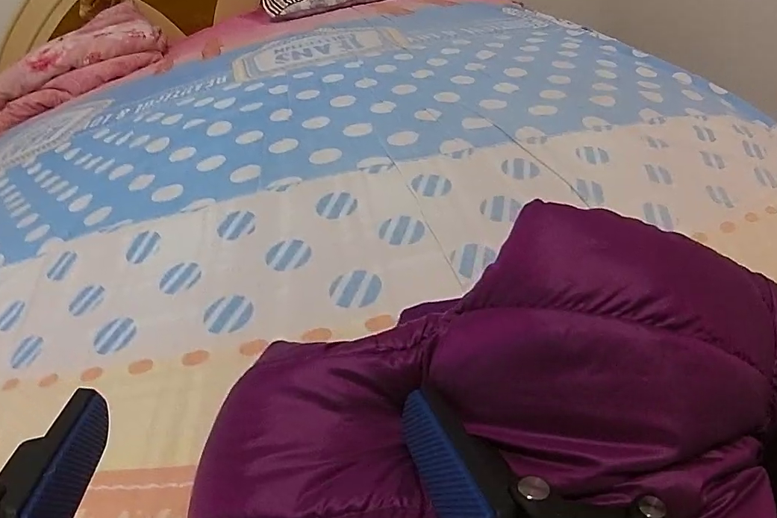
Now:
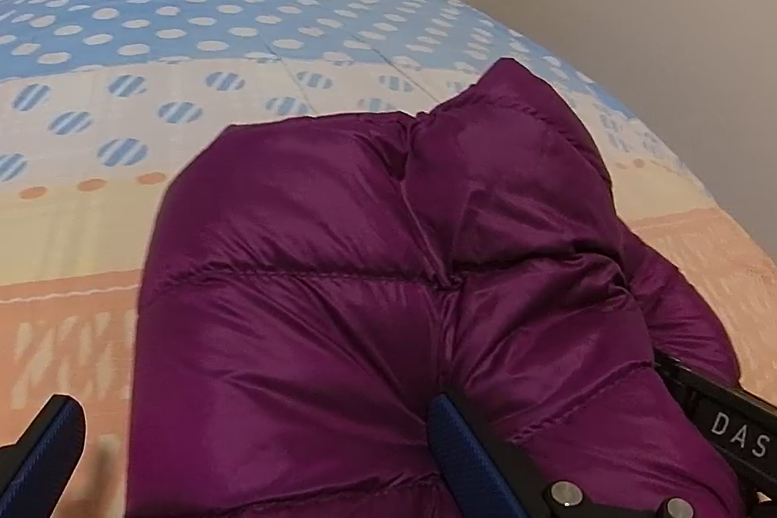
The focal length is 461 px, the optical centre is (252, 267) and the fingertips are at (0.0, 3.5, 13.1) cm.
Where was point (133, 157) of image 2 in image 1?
[238, 320]
